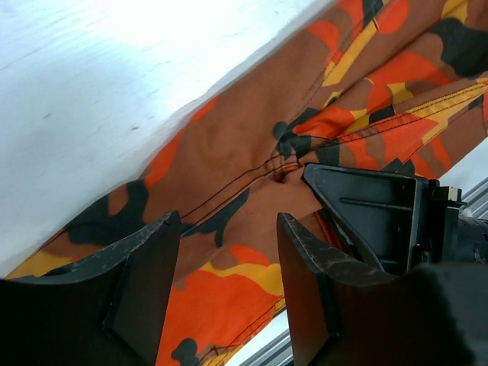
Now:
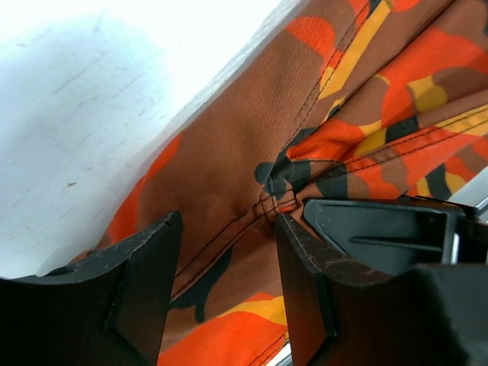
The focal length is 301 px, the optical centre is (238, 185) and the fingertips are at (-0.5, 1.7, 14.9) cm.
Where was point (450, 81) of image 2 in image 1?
[415, 87]
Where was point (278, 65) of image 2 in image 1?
[298, 51]
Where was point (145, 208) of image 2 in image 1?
[182, 152]
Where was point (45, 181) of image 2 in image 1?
[115, 121]
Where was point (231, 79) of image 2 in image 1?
[262, 59]
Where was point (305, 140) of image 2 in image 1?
[309, 119]
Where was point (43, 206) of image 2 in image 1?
[108, 142]
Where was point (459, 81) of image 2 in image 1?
[422, 87]
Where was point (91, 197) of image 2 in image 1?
[145, 141]
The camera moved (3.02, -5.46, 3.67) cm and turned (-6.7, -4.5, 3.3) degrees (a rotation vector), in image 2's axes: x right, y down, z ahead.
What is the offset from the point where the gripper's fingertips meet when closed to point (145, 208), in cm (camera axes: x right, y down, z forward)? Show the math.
Match in image 1: (182, 152)
Lens distortion: small
With the camera's turn undone = (182, 152) rotated by (6.7, 4.5, -3.3) degrees = (203, 119)
Parallax in y = 119 - 208 = -89 px
Pixels from centre = 119 - 185 = -66 px
Depth = (focal length × move down - pixels from centre × move ahead) / parallax = (301 × (-5.46) - (-66) × 3.67) / (-89) = (-1643.46 - (-242.22)) / (-89) = -1401.24 / (-89) = 15.7 cm
Right of the camera = (x - centre x) × depth / focal length = (145 - 238) × 15.7 / 301 = -4.9 cm
Down from the camera = (y - centre y) × depth / focal length = (208 - 185) × 15.7 / 301 = 1.2 cm
Offset = (right, down, depth) - fingertips = (-4.9, 1.2, 15.7) - (-0.5, 1.7, 14.9) = (-4.4, -0.5, 0.8) cm
Between the fingers? maybe
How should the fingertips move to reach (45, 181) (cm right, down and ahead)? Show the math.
Match in image 1: (115, 121)
Lens distortion: small
With the camera's turn undone = (115, 121) rotated by (6.7, 4.5, -3.3) degrees = (134, 92)
Parallax in x = 134 - 45 = 89 px
Pixels from centre = 134 - 238 = -104 px
Depth = (focal length × move right - pixels from centre × move ahead) / parallax = (301 × 3.02 - (-104) × 3.67) / 89 = (909.02 - (-381.68)) / 89 = 1290.7 / 89 = 14.5 cm
Right of the camera = (x - centre x) × depth / focal length = (45 - 238) × 14.5 / 301 = -9.3 cm
Down from the camera = (y - centre y) × depth / focal length = (181 - 185) × 14.5 / 301 = -0.2 cm
Offset = (right, down, depth) - fingertips = (-9.3, -0.2, 14.5) - (-0.5, 1.7, 14.9) = (-8.8, -1.9, -0.4) cm
Between the fingers? no
